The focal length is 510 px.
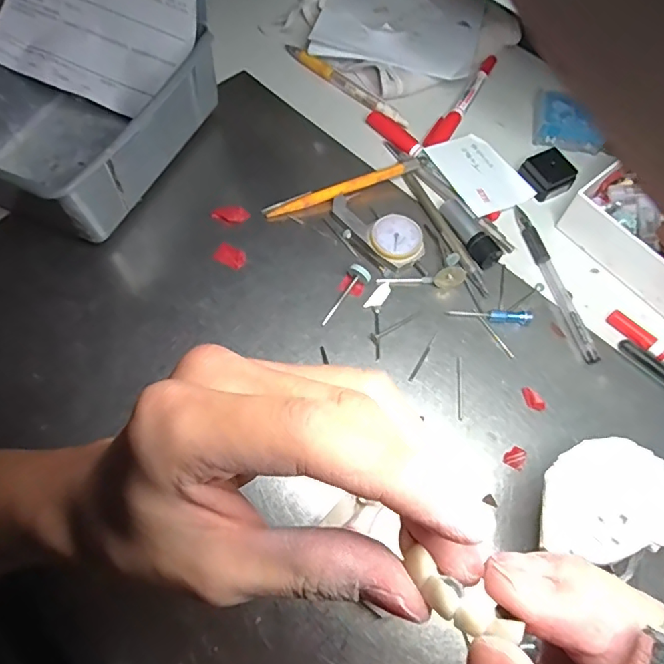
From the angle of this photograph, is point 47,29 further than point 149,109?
Yes

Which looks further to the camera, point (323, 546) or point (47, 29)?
point (47, 29)

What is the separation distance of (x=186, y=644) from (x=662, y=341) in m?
0.353

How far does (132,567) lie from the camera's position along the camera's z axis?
14.7 cm

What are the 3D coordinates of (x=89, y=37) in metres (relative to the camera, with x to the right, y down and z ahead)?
(-0.190, -0.230, 0.402)

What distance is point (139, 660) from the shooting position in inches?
10.65

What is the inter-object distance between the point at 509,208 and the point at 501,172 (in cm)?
3.9

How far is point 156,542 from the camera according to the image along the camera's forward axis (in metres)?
0.140

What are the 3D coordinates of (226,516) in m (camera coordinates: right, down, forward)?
(-0.029, 0.051, 0.141)

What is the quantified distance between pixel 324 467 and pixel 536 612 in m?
0.056

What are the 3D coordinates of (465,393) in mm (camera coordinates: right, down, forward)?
(88, 40, 337)

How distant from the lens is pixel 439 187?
40.6cm

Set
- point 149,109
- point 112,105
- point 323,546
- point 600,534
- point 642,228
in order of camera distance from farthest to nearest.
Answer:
1. point 112,105
2. point 642,228
3. point 149,109
4. point 600,534
5. point 323,546

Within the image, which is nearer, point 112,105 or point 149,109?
point 149,109

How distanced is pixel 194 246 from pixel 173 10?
17.9 cm

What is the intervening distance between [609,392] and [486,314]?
93 mm

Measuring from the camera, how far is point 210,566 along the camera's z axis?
0.138 metres

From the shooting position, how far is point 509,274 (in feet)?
1.250

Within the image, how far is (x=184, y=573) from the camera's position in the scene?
0.461 ft

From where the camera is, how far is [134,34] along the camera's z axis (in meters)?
0.401

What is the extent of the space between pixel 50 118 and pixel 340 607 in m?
0.439

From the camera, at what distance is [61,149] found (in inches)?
16.39

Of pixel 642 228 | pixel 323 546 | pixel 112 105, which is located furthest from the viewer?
pixel 112 105
